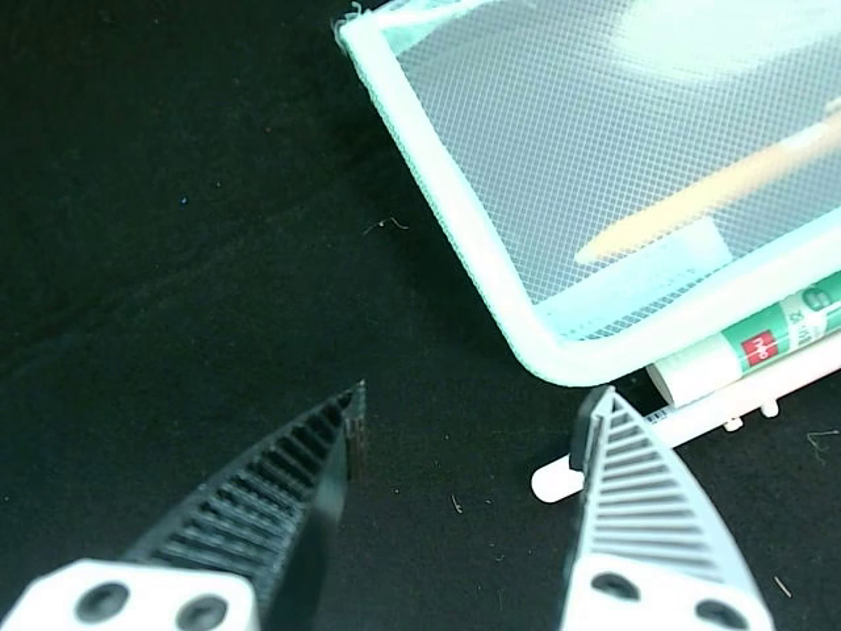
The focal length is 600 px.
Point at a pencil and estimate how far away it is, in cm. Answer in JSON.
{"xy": [711, 197], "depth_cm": 18.1}
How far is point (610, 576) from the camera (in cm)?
7.6
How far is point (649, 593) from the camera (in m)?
0.073
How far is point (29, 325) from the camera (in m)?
0.206
